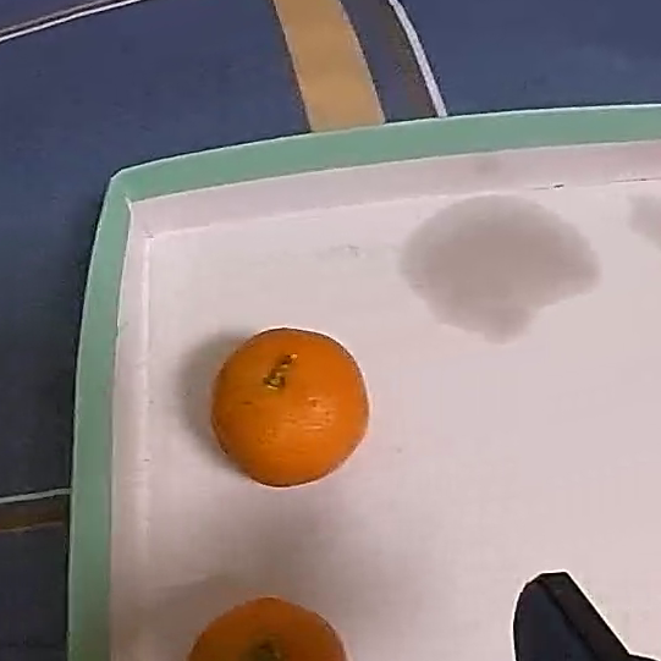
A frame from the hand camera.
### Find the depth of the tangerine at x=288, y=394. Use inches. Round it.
The depth is 7 in.

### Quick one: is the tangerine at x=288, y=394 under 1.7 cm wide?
no

